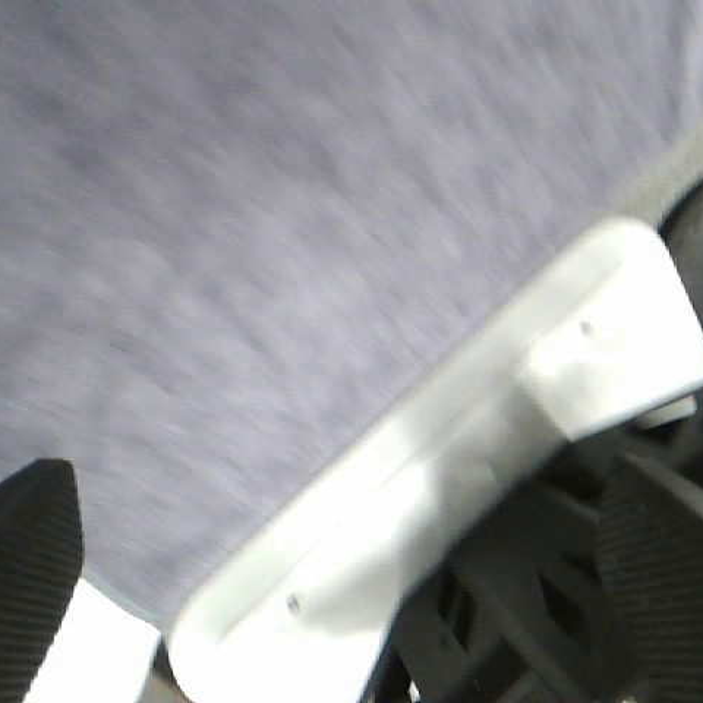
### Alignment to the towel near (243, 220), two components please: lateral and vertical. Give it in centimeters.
2.9 cm to the left and 2.1 cm up should do it.

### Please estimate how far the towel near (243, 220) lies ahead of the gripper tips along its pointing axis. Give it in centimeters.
Close to 12.3 cm.

